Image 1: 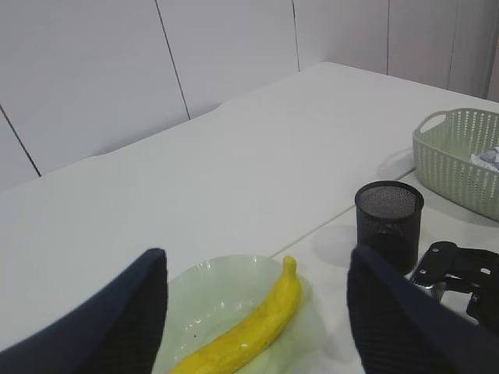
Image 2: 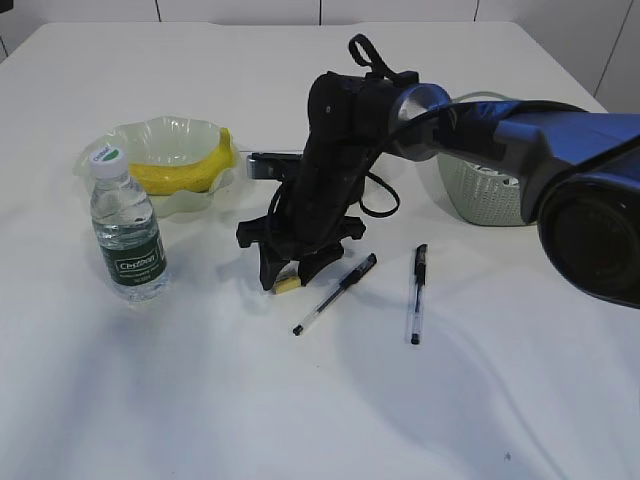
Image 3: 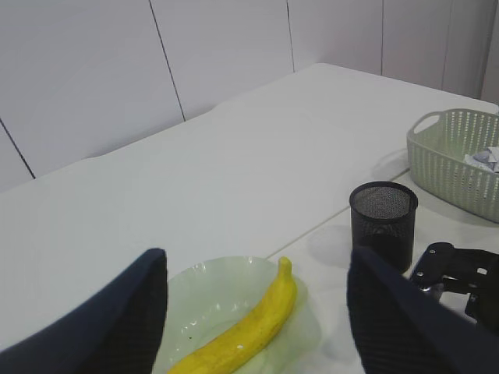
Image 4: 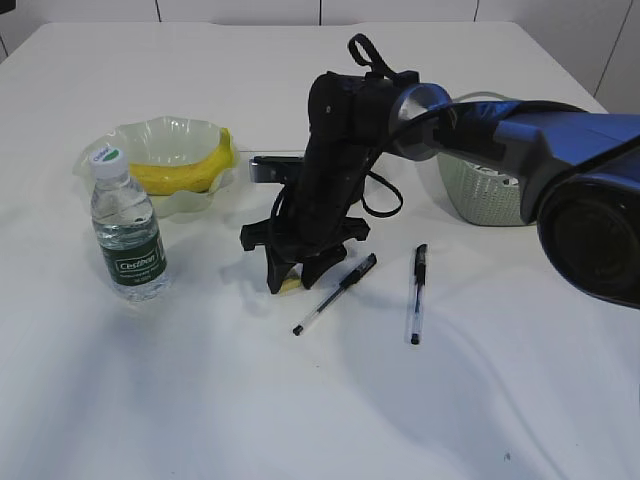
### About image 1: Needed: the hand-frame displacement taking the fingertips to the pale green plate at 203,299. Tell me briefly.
Should be 6.6 cm left, 26.6 cm down and 31.4 cm forward.

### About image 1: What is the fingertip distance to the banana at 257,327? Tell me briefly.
Around 36.2 cm, I'd say.

